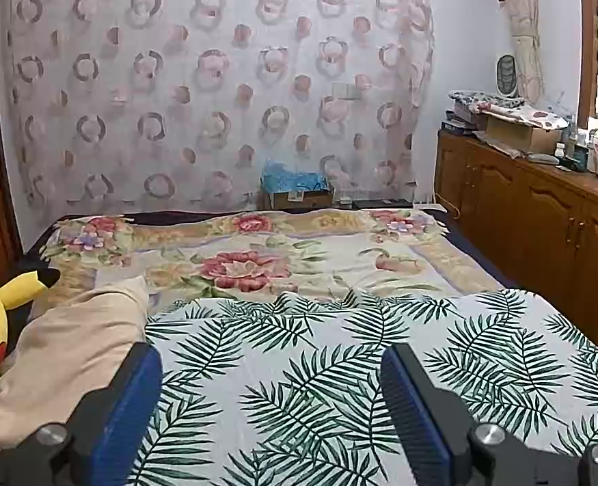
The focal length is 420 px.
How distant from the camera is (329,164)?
7.311ft

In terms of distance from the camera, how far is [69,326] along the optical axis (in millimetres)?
397

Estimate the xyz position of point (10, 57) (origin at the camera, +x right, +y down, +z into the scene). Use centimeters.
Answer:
(-145.0, -95.4, 161.1)

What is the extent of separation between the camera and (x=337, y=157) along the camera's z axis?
222.4cm

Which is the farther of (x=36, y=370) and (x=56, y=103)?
(x=56, y=103)

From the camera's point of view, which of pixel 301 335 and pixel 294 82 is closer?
pixel 301 335

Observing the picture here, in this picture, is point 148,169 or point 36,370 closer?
point 36,370

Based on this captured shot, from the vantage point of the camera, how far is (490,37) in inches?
84.24

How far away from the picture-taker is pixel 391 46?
204.0cm

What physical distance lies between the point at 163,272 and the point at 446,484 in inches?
45.99

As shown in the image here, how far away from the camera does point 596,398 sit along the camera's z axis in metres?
0.378

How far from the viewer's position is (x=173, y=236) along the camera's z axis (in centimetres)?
137.4

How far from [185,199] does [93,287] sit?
1.158 m

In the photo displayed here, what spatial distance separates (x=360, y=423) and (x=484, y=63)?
2.457 metres

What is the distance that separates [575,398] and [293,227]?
116.4cm

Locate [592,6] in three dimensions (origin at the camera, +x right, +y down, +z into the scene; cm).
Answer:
(142.5, -111.7, 140.1)

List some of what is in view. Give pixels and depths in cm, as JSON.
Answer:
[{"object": "flat leaf-print sheet", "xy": [333, 403], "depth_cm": 40.6}, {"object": "beige folded cloth", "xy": [66, 355], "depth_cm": 36.2}]

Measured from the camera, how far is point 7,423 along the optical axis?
280mm
